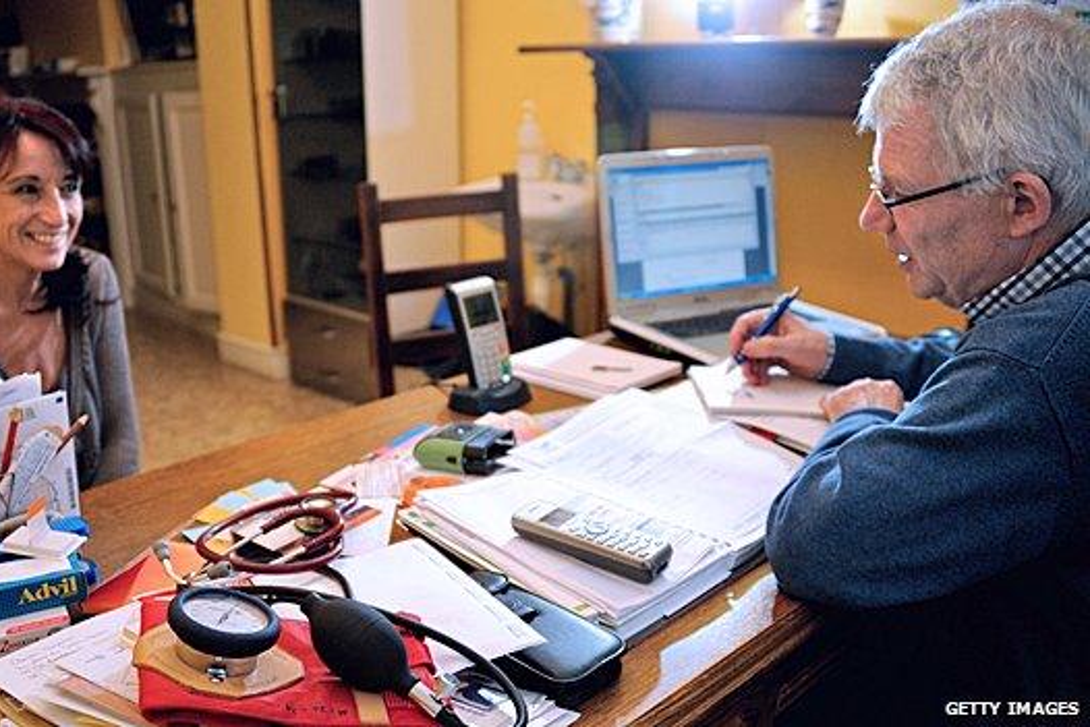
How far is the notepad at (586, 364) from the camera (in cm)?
168.0
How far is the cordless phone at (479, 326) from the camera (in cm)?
155.9
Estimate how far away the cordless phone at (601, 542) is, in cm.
102.6
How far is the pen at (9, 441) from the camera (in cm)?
106.4
